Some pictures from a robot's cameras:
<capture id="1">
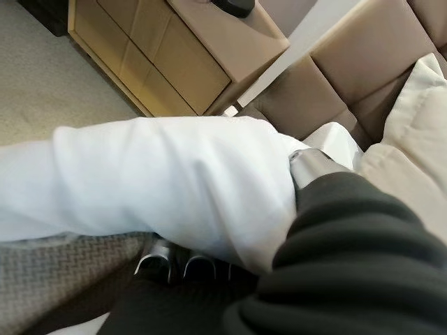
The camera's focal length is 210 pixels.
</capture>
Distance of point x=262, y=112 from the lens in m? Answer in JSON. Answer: {"result_m": 0.670}
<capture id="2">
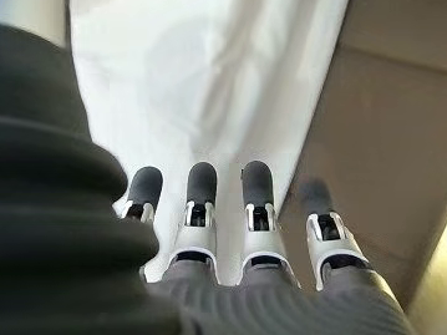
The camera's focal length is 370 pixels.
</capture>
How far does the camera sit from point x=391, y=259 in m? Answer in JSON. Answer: {"result_m": 0.477}
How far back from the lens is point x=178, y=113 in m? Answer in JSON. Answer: {"result_m": 0.450}
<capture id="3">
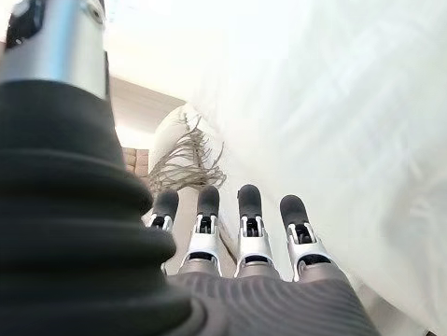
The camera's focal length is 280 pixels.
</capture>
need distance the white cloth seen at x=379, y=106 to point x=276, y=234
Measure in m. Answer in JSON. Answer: {"result_m": 0.309}
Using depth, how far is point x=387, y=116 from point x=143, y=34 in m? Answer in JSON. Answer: {"result_m": 2.176}
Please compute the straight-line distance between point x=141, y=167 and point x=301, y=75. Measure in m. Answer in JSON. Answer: {"result_m": 1.192}
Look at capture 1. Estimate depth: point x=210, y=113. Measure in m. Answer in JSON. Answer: {"result_m": 0.490}
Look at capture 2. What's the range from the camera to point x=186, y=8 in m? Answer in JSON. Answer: {"result_m": 0.424}
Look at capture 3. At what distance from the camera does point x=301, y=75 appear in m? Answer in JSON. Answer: {"result_m": 0.483}
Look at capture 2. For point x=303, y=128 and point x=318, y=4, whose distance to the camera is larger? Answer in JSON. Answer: {"result": "point x=303, y=128"}
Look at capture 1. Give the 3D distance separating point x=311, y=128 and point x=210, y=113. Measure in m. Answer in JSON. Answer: {"result_m": 0.308}
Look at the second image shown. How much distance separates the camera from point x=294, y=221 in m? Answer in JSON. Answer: {"result_m": 0.546}
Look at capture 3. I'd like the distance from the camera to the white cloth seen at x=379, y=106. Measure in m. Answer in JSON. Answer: {"result_m": 0.364}
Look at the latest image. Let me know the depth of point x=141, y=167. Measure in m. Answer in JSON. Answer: {"result_m": 1.510}
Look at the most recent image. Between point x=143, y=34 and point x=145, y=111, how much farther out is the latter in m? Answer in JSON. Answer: {"result_m": 0.589}
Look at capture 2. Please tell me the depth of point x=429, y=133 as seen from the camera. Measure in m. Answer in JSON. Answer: {"result_m": 0.429}
